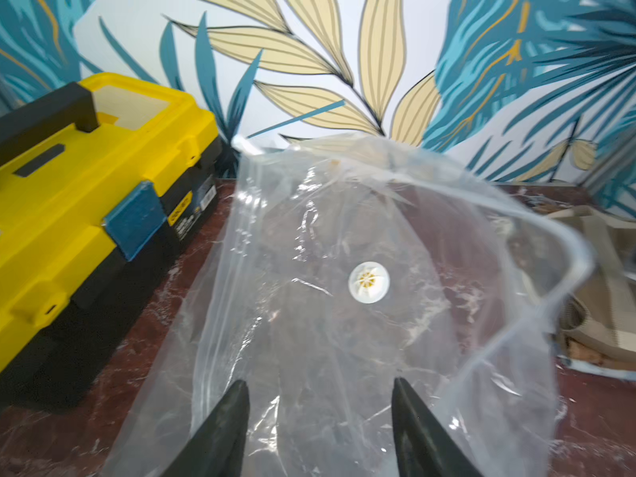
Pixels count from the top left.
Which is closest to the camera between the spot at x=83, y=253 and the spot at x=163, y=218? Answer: The spot at x=83, y=253
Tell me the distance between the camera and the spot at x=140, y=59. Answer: Approximately 15.2 inches
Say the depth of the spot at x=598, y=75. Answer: Approximately 19.8 inches
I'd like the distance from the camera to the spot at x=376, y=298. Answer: Approximately 15.2 inches
